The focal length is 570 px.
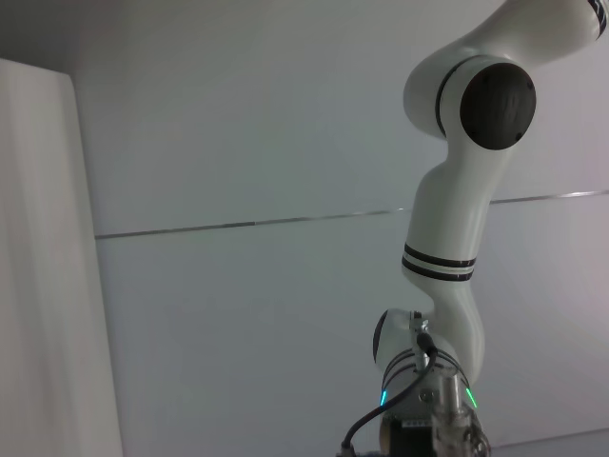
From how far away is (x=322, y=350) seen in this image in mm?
853

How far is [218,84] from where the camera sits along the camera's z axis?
29.70 inches

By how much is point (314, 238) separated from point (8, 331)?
470mm

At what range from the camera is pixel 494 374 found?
89.6cm

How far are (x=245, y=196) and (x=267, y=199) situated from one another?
0.104 ft

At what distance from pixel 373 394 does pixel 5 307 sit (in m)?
0.594

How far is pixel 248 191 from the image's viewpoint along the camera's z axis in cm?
79.4

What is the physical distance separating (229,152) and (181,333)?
0.869 feet

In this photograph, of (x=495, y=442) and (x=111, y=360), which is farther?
(x=495, y=442)

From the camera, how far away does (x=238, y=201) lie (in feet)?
2.607

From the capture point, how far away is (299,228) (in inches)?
32.12

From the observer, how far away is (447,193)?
377 millimetres

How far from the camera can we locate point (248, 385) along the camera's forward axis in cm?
84.6

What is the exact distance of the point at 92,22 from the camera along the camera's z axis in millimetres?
713

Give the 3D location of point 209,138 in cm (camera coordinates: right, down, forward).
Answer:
(-13.5, -12.1, 76.9)

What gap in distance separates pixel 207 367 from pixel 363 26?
0.521 meters

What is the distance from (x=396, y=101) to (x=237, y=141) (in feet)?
0.739

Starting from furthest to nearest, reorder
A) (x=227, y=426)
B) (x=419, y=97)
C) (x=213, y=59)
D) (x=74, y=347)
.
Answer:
(x=227, y=426) → (x=213, y=59) → (x=74, y=347) → (x=419, y=97)

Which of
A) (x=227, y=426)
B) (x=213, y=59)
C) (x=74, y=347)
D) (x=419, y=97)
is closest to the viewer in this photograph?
(x=419, y=97)

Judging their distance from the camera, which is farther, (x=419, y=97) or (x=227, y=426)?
(x=227, y=426)

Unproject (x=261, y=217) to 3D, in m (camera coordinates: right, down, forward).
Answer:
(-0.070, -0.017, 0.804)

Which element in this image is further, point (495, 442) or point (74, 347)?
point (495, 442)

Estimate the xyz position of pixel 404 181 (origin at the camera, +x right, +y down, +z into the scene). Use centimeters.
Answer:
(13.4, -6.9, 82.3)
